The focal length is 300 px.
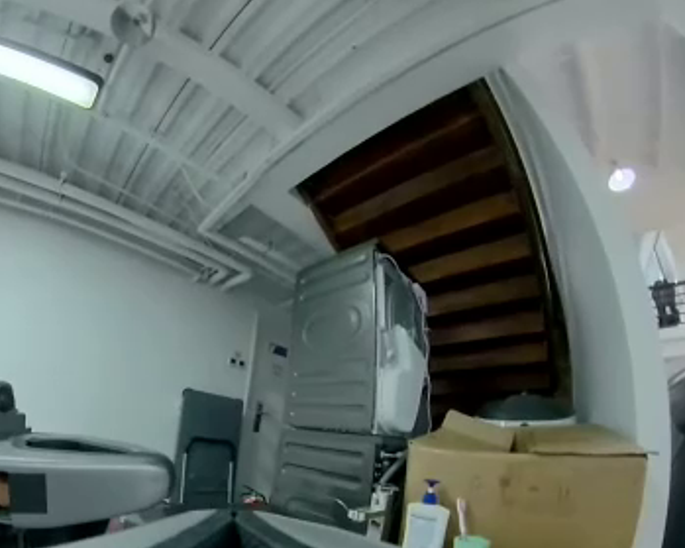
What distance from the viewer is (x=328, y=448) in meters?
1.083

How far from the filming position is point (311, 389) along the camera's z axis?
1.266m

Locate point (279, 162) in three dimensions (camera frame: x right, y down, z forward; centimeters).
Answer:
(-35.7, -70.7, 186.7)

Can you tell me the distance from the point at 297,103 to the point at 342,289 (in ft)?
3.969

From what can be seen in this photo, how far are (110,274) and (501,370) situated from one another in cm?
345.6

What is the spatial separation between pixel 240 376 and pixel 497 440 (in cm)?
243.5

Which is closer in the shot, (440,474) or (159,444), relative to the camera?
(440,474)

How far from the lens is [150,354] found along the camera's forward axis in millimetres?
2022

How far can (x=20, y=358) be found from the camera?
45.86 inches

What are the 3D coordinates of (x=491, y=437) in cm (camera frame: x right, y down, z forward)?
(58.8, 55.0, 100.6)

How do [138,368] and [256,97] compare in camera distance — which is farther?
[138,368]

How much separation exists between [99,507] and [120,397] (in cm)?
235.3

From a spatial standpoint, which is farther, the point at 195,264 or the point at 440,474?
the point at 195,264

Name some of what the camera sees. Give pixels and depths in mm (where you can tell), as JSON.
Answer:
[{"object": "bottle", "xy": [426, 523], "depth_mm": 511}, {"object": "cardboard box", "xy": [530, 497]}]

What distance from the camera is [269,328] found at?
3325mm

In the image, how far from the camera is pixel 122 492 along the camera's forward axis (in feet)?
0.269

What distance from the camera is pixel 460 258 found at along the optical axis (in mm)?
2183

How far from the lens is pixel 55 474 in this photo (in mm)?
66
